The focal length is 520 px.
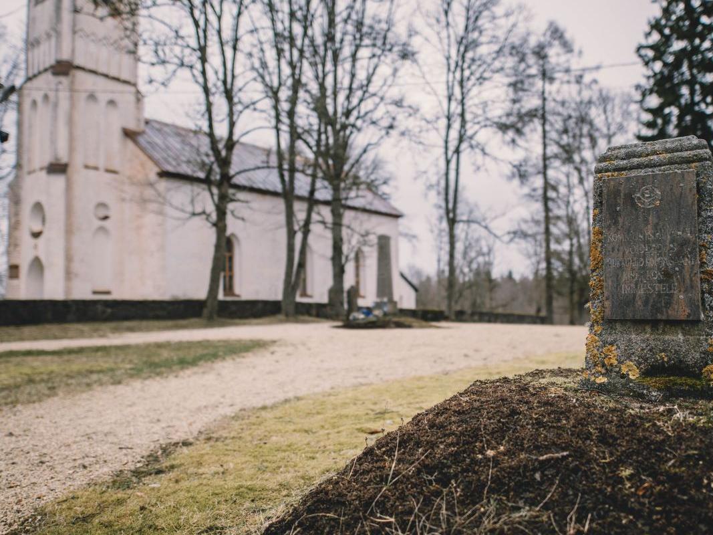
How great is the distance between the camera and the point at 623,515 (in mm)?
2058

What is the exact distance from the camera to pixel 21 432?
5.17 metres

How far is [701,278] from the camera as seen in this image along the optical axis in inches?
126

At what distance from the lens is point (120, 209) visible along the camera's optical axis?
24.8 metres

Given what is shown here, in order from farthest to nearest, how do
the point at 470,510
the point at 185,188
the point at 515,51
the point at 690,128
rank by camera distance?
the point at 185,188 > the point at 515,51 > the point at 690,128 > the point at 470,510

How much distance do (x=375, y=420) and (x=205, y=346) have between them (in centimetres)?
820

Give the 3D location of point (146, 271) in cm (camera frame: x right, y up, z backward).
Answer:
(-954, -17, -2439)

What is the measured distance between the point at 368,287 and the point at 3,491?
30920mm

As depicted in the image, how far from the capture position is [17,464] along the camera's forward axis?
166 inches

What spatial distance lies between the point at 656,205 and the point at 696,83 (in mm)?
18121

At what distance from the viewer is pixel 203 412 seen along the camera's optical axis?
5.79 m

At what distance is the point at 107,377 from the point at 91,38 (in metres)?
22.0

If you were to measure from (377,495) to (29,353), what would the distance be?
10.6 m

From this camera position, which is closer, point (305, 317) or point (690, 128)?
point (690, 128)

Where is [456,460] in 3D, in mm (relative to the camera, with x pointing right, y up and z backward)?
(492, -939, -2517)

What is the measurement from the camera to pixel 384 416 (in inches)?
186

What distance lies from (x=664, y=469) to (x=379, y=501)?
1264 millimetres

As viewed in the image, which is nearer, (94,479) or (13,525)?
(13,525)

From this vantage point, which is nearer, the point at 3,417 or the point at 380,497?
the point at 380,497

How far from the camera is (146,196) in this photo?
24.7 metres

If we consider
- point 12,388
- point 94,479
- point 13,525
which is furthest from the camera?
point 12,388

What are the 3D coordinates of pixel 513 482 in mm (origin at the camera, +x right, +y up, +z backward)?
(710, -967, -2313)

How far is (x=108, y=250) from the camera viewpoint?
24354 mm
